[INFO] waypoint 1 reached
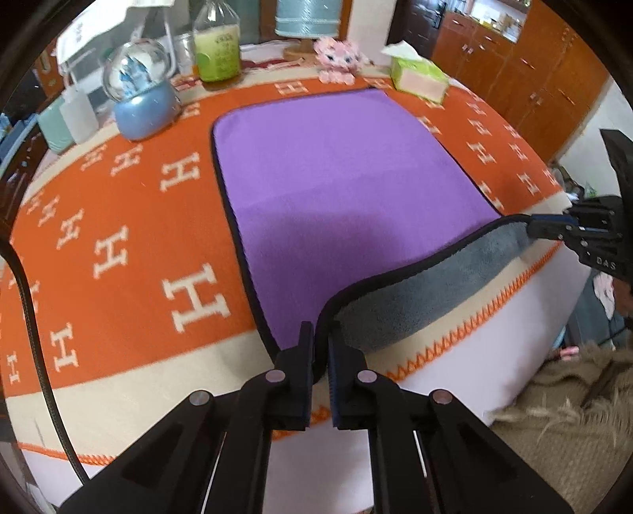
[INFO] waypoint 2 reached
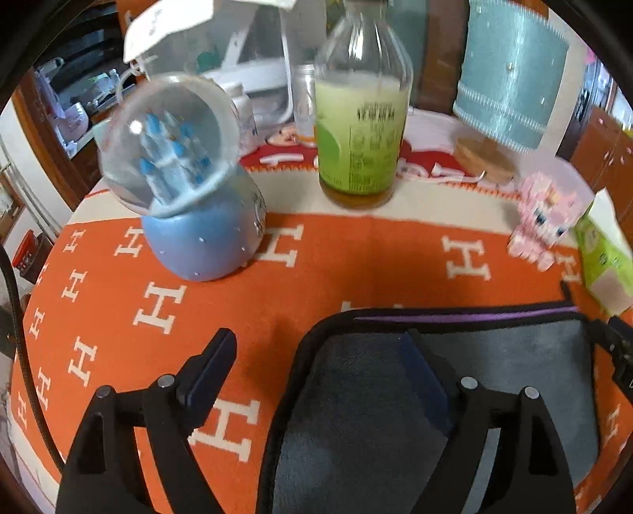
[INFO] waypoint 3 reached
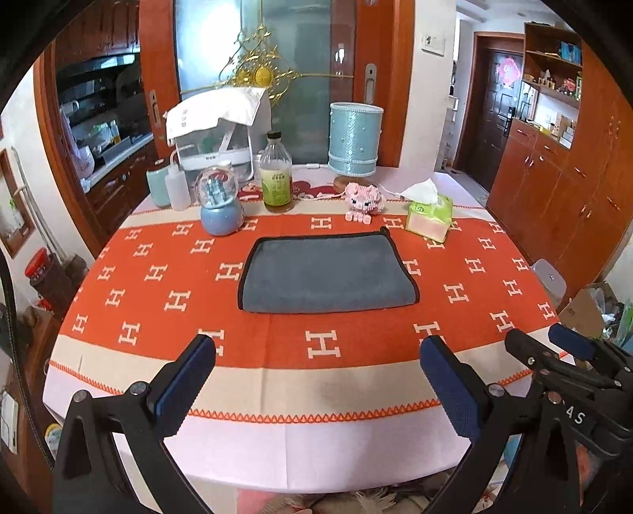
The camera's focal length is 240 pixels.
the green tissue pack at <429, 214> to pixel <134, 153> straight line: 197 centimetres.
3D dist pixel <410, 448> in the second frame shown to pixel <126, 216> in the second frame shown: 36 centimetres.
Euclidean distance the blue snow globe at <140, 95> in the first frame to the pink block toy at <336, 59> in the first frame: 31 centimetres.
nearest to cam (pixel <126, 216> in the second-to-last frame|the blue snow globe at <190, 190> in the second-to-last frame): The blue snow globe at <190, 190> in the second-to-last frame.
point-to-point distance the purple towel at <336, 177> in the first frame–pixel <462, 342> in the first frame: 19 centimetres.
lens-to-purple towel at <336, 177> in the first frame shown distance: 22 centimetres.
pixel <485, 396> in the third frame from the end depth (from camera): 15 centimetres.
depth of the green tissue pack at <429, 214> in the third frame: 48 centimetres.
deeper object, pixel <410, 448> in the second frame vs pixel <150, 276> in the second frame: Pixel <150, 276> in the second frame.
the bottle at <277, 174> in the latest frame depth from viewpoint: 50 centimetres.
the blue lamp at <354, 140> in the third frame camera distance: 53 centimetres.
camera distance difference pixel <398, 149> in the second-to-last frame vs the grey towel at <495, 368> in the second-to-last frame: 4 centimetres.
